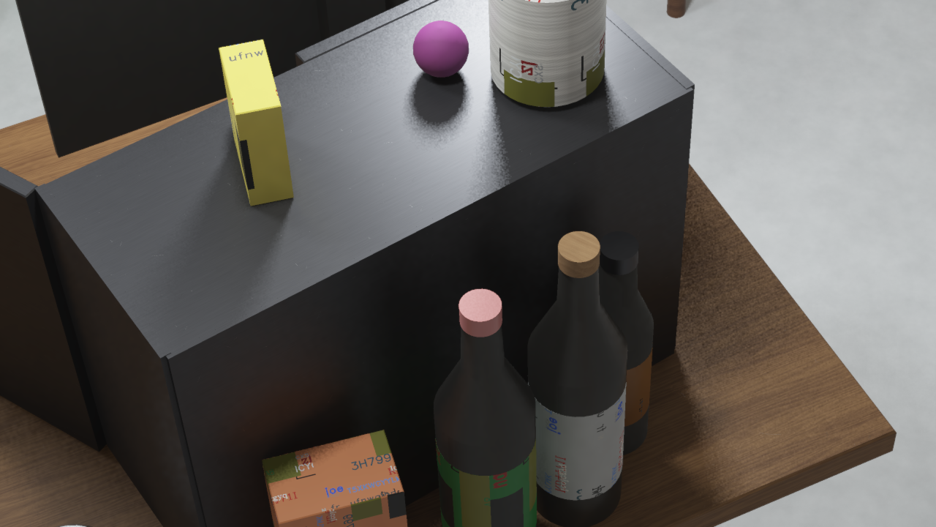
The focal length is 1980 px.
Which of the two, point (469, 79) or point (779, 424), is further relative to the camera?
point (779, 424)

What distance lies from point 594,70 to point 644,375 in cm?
26.7

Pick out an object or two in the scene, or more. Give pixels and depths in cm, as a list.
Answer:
- ball (441, 48): 148.1 cm

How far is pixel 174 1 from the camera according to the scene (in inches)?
65.75

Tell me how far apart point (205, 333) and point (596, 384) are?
1.003 feet

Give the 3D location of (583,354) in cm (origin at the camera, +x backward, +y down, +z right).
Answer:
(-146.3, 6.7, 8.5)

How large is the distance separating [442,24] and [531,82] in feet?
0.28

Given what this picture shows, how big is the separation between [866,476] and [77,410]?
3.692 feet

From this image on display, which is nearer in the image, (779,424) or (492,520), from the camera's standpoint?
(492,520)

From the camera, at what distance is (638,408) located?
1622mm

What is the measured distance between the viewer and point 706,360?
1726 millimetres

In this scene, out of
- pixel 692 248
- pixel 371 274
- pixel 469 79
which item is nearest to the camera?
pixel 371 274

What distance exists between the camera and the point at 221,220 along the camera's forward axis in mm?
1420

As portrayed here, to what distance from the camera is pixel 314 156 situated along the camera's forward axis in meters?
1.46

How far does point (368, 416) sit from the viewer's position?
151.9cm

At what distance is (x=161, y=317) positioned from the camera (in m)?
1.36

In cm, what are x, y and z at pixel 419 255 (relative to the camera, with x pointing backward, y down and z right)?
(-142.7, -0.6, -3.5)

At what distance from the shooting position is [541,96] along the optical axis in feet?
4.83
